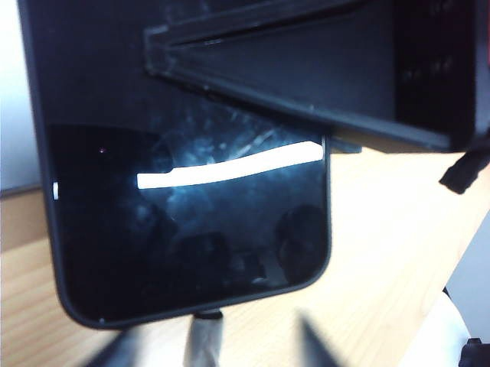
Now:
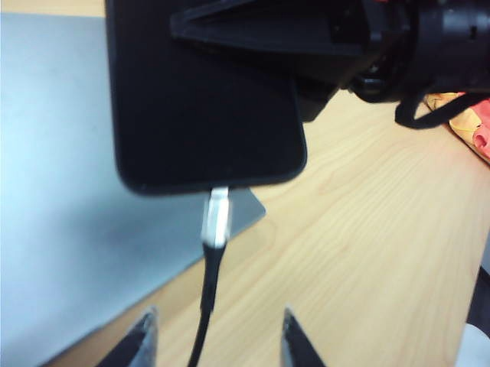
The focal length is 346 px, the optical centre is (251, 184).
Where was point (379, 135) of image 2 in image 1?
hidden
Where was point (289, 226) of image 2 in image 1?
hidden
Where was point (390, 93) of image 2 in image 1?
moved
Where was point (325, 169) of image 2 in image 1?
hidden
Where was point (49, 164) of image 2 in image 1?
out of view
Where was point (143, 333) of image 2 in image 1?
on the gripper
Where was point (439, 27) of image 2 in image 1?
out of view
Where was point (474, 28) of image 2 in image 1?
out of view
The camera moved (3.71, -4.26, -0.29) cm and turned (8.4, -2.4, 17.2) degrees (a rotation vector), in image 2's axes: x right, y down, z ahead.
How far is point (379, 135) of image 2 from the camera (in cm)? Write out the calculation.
Same point in image 1: hidden, so can't triangulate
Depth by eye ≈ 52.4 cm
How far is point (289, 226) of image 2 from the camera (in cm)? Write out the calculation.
Same point in image 1: hidden, so can't triangulate
Depth by eye ≈ 30.4 cm
